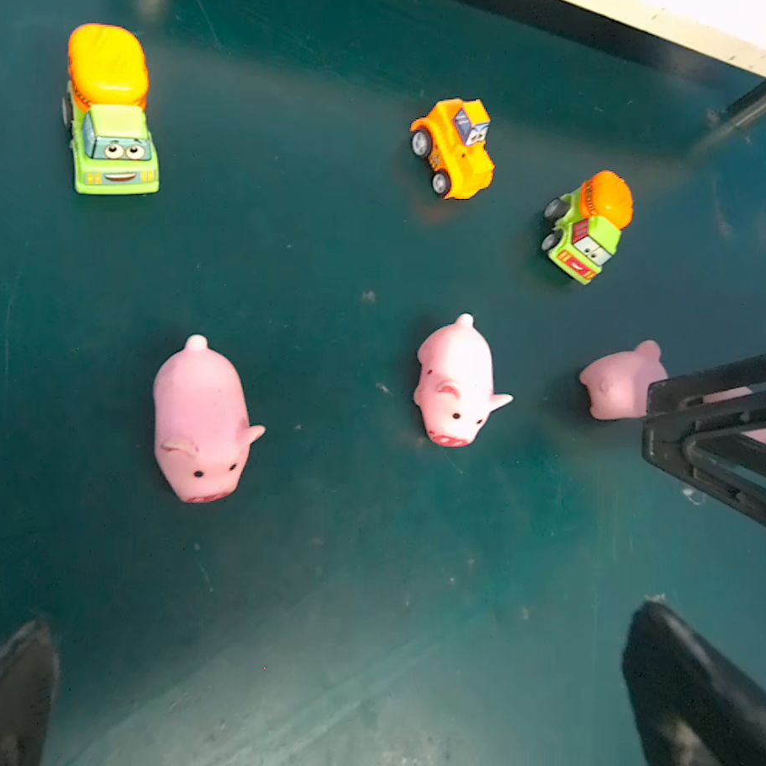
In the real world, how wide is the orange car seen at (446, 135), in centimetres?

Around 3.5 cm.

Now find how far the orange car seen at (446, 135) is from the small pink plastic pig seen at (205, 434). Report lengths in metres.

Around 0.181 m.

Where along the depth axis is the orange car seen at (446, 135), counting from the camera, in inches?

Around 11.0 in.

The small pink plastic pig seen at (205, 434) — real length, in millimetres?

Around 45 mm.

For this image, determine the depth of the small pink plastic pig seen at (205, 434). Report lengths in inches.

Around 7.0 in.

